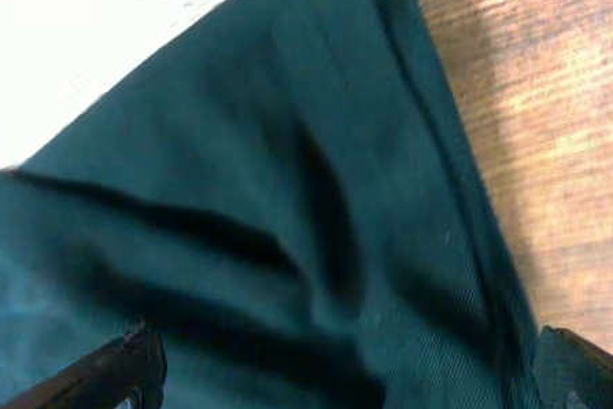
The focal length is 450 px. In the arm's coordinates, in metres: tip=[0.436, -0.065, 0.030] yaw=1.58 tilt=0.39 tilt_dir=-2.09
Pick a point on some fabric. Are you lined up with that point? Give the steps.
Fabric: at (250, 207)
Spot straight below the gripper: (401, 280)
Error right in the image ≈ -0.049 m
Error up in the image ≈ 0.016 m
Image right, in the arm's axes = (cos(yaw), sin(yaw)) = (cos(1.58), sin(1.58)) = (-0.009, 1.000)
Image up, in the arm's axes = (-sin(yaw), cos(yaw)) = (-1.000, -0.009)
Move = error right * image right + error up * image up = -0.049 * (-0.009, 1.000) + 0.016 * (-1.000, -0.009) = (-0.016, -0.049) m
Target = tip + move = (0.436, -0.065) + (-0.016, -0.049) = (0.420, -0.114) m
Distance to move = sqrt((-0.016)^2 + (-0.049)^2) = 0.052 m
Lined up (within 0.02 m)? 0.052 >= 0.02, so no
